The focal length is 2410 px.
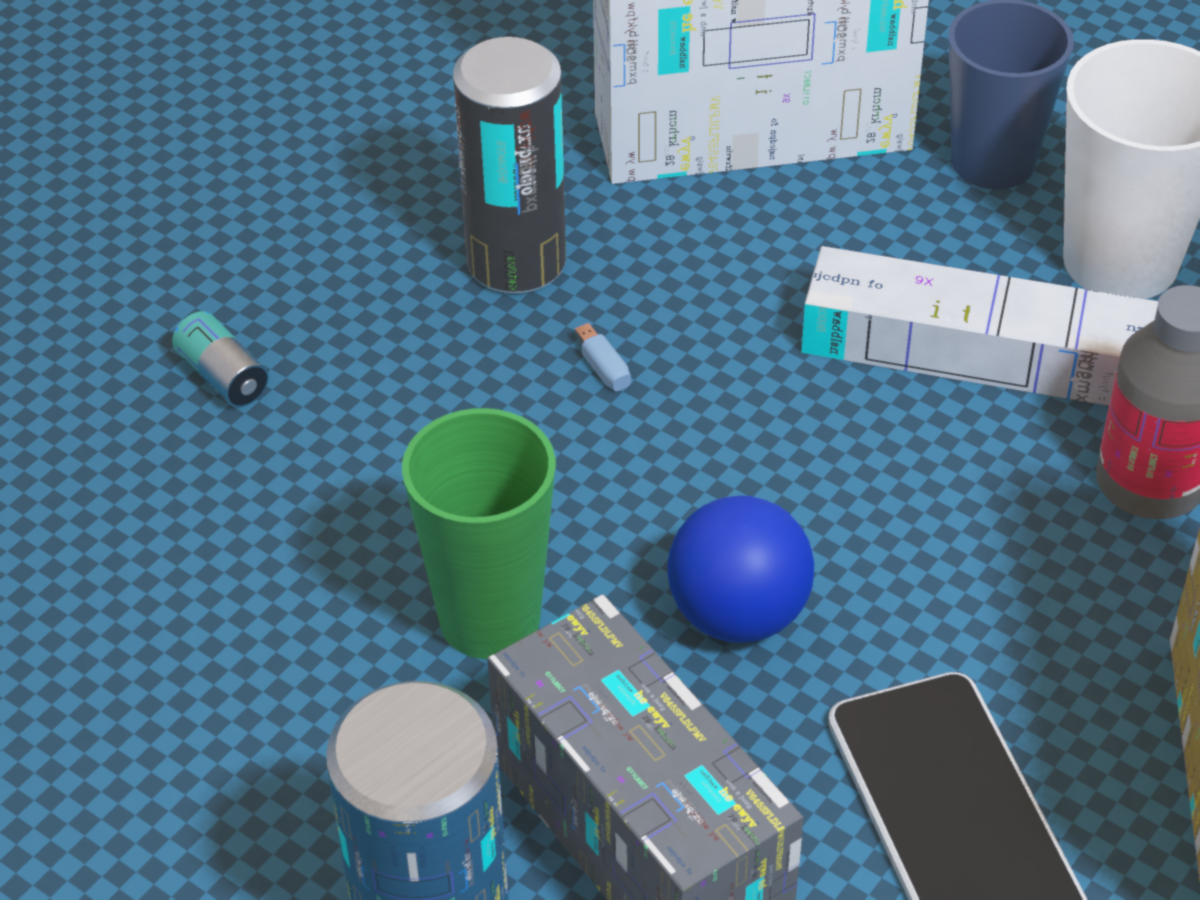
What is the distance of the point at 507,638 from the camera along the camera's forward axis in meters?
1.100

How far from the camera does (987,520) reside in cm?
116.4

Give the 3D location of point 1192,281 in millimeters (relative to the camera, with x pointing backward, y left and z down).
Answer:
(-1273, -313, -89)

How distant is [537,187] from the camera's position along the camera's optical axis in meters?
1.219

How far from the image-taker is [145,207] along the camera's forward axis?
1.323 meters

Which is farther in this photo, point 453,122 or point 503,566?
point 453,122

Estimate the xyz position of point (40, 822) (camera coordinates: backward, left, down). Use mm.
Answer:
(-1054, 244, 163)

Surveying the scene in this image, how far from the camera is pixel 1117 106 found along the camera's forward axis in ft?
4.104

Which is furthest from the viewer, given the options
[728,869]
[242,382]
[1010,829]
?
[242,382]

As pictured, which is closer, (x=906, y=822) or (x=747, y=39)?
(x=906, y=822)

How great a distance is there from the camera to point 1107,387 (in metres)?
1.204

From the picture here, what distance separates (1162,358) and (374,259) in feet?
1.402

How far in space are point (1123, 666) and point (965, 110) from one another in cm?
33.9

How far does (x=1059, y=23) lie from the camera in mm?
1284

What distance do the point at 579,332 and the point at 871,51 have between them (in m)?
0.224

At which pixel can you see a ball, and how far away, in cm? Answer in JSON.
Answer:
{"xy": [740, 569], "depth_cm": 106.8}

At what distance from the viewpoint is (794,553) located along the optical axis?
1078mm

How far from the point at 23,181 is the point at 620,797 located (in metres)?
0.573

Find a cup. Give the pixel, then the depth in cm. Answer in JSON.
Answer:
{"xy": [482, 552], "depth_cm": 104.2}
